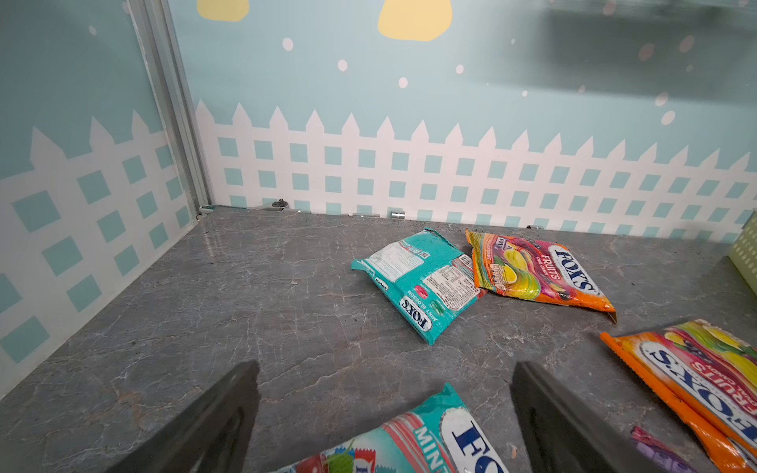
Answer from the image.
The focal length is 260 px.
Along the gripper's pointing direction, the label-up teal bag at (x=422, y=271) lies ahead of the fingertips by 0.201 m.
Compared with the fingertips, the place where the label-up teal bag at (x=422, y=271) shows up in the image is higher.
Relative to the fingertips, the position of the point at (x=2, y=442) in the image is lower.
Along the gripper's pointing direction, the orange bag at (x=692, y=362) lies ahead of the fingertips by 0.113 m.
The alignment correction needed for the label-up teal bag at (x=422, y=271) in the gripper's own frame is 0.048 m right and 0.099 m down.
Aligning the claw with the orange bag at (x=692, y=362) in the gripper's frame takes 0.304 m right and 0.138 m down.
